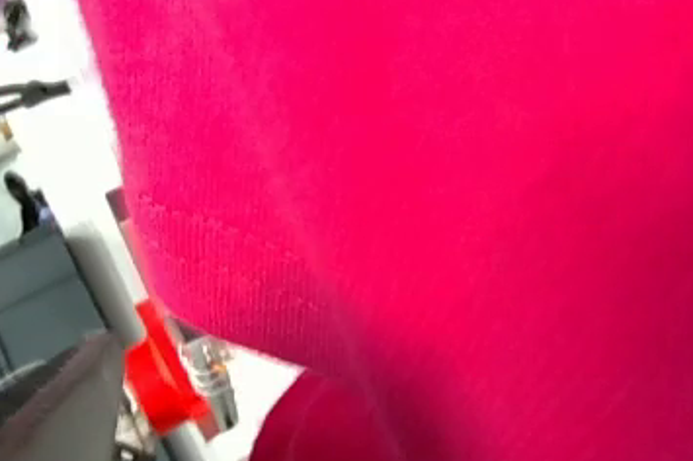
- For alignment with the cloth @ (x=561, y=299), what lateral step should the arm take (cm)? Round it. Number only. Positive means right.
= 2
